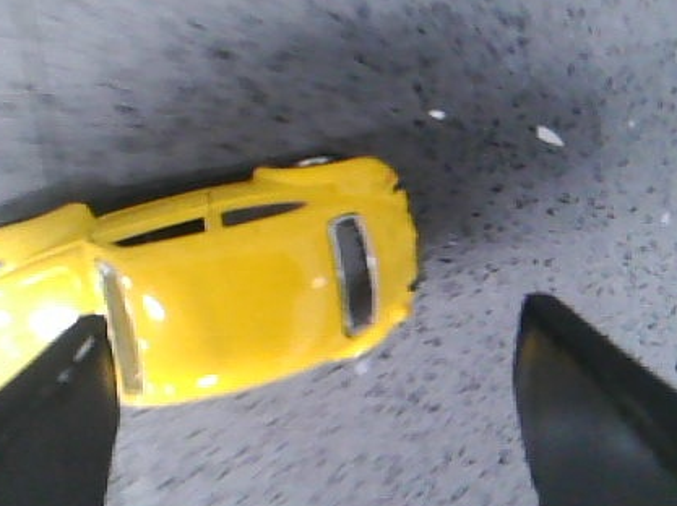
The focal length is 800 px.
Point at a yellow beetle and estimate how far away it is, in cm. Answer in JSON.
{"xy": [229, 287], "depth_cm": 15.7}
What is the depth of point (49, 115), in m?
0.187
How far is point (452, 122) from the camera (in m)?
0.203
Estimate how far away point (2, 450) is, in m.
0.079
